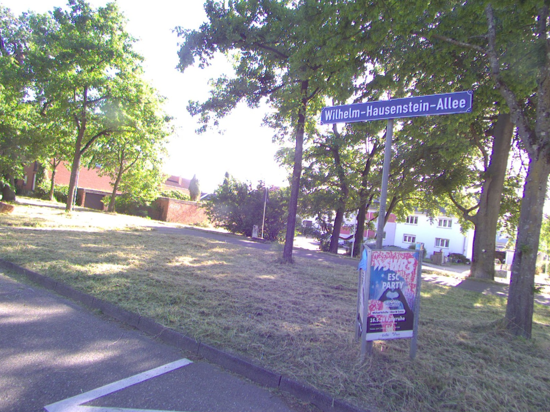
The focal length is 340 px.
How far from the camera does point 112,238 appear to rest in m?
11.3

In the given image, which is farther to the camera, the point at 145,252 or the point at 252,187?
the point at 252,187

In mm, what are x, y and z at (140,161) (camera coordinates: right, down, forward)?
(-11760, -3774, 29292)

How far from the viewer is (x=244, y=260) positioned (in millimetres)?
9984

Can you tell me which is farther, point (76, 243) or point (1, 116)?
point (1, 116)

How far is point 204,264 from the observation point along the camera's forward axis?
26.7 ft

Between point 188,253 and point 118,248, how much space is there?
192 centimetres

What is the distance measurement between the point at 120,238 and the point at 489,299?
37.0ft

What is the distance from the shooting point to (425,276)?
370cm

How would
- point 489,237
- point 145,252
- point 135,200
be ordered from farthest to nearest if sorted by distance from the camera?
point 135,200 → point 489,237 → point 145,252

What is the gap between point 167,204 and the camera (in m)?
30.6

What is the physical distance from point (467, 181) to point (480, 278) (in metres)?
5.09

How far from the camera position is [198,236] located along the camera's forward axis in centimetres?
1770

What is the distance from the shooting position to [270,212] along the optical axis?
854 inches

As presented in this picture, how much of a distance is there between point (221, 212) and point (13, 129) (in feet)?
40.4

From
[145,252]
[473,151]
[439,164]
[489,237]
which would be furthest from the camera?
[439,164]

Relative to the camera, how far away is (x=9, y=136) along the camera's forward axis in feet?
61.5

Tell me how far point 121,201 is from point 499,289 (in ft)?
99.2

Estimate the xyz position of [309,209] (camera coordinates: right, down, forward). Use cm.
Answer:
(285, 28, 2815)

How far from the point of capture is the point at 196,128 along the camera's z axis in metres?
11.2

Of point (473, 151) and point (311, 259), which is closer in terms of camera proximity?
point (473, 151)

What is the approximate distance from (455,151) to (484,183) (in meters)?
10.9

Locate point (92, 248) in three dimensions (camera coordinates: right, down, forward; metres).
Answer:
(-4.50, 1.01, 8.16)
